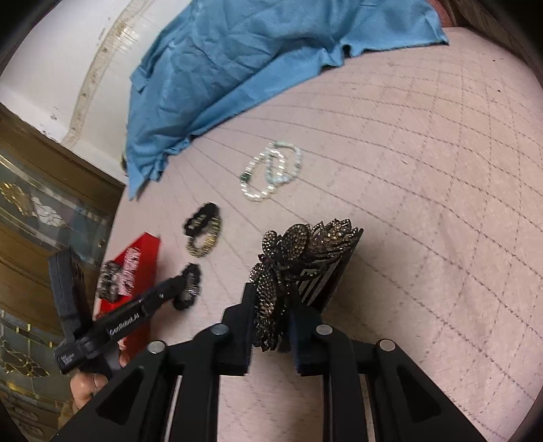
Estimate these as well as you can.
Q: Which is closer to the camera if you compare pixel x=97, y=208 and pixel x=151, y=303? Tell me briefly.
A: Between pixel x=97, y=208 and pixel x=151, y=303, the one that comes first in depth is pixel x=151, y=303.
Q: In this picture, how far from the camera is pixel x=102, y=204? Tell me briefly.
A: From the viewpoint of this photo, pixel x=102, y=204 is 959 mm away.
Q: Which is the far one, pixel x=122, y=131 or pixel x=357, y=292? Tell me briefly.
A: Ranking pixel x=122, y=131 and pixel x=357, y=292 by depth, the farther comes out as pixel x=122, y=131.
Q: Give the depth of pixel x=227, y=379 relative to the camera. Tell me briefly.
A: From the viewpoint of this photo, pixel x=227, y=379 is 152 mm away.
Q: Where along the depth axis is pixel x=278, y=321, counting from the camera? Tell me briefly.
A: The depth of pixel x=278, y=321 is 103 mm.
